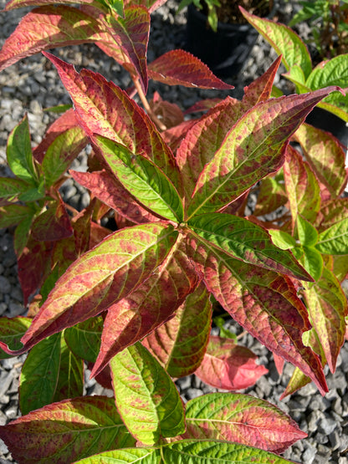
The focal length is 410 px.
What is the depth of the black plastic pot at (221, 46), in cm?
79.1
